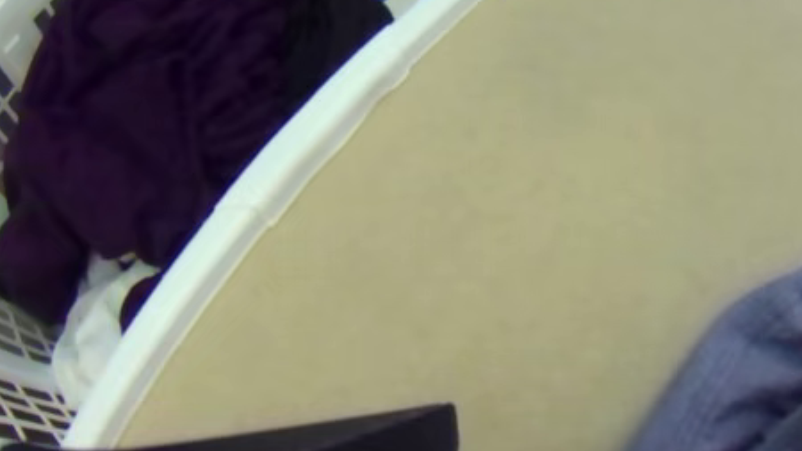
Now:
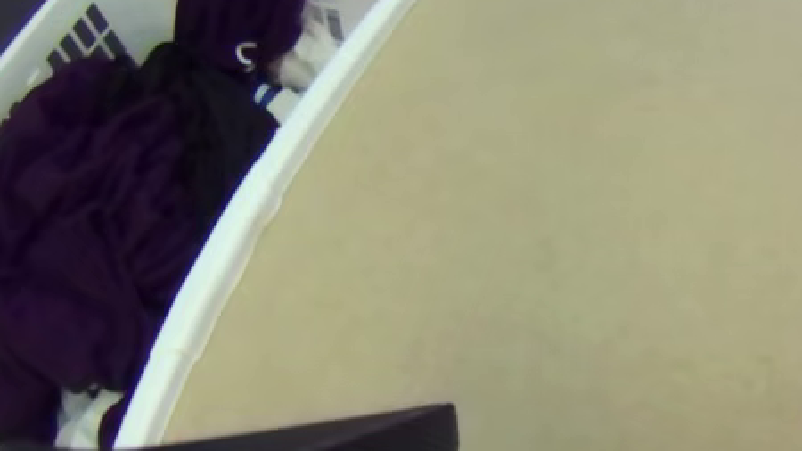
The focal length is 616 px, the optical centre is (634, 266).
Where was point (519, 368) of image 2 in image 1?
[657, 303]
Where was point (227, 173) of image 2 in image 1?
[329, 55]
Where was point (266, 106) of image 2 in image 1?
[383, 0]
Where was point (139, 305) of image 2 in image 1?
[201, 174]
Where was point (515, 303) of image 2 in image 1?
[663, 232]
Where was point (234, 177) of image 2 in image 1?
[335, 60]
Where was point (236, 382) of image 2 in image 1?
[312, 258]
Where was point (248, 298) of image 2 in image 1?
[347, 168]
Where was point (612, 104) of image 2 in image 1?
[780, 55]
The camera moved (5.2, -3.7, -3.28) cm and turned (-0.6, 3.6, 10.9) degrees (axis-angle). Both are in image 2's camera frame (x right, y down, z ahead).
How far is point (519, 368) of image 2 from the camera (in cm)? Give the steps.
In image 1: (657, 303)
Lens distortion: small
With the camera's turn undone = (657, 303) rotated by (0.6, -3.6, -10.9) degrees = (624, 295)
Parallax in x = 624 - 519 = 105 px
Pixels from centre = 624 - 634 = -10 px
Depth = (focal length * move right - pixels from centre * move ahead) / parallax = (616 * 5.2 - (-10) * (-3.28)) / 105 = (3203.2 - 32.8) / 105 = 3170.4 / 105 = 30.2 cm
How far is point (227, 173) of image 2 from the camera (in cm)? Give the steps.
In image 1: (329, 55)
Lens distortion: too large to triangulate
Depth by eye: about 41.1 cm
